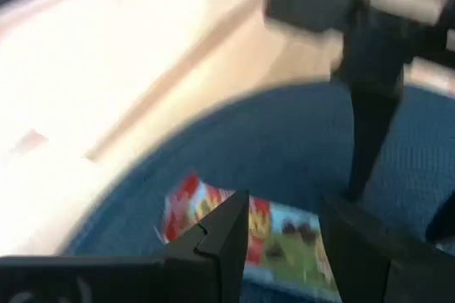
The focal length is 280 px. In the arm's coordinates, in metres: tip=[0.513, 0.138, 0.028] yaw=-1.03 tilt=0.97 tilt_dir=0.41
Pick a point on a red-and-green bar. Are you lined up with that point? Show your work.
Red-and-green bar: pixel (266, 236)
Spot straight below the gripper: (269, 225)
Gap right in the picture ≈ -0.001 m
Gap up in the picture ≈ -0.006 m
Picture right, in the arm's axes = (cos(yaw), sin(yaw)) = (cos(-1.03), sin(-1.03)) = (0.515, -0.857)
Picture up, in the arm's axes = (-sin(yaw), cos(yaw)) = (0.857, 0.515)
Move = gap right · picture right + gap up · picture up = -0.001 · (0.515, -0.857) + (-0.006) · (0.857, 0.515) = (-0.006, -0.002) m
Goal = tip + move = (0.513, 0.138) + (-0.006, -0.002) = (0.507, 0.136) m
Length of the move = √((-0.006)² + (-0.002)²) = 0.006 m
Lined up (within 0.02 m)? 0.006 < 0.02, so yes
